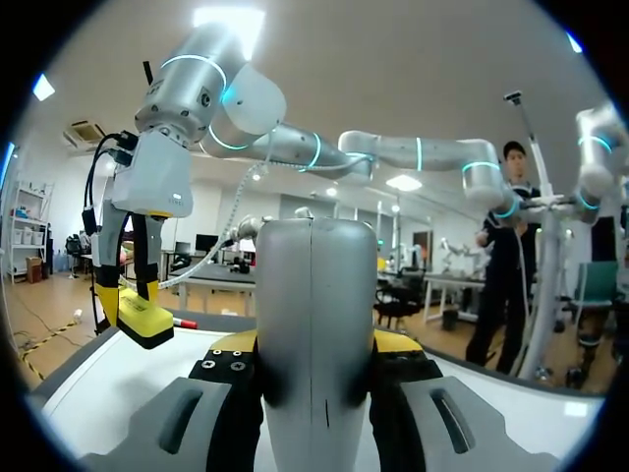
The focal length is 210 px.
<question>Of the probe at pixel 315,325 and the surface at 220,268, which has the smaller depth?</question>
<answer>The probe at pixel 315,325.</answer>
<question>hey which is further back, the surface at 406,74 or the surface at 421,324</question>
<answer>The surface at 421,324.</answer>
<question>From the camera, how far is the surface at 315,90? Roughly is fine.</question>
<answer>6 ft.</answer>
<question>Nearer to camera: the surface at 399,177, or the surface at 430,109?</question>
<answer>The surface at 430,109.</answer>
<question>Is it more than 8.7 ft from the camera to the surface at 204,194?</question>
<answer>Yes.</answer>
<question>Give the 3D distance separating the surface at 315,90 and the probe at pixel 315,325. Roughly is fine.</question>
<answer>8 ft.</answer>
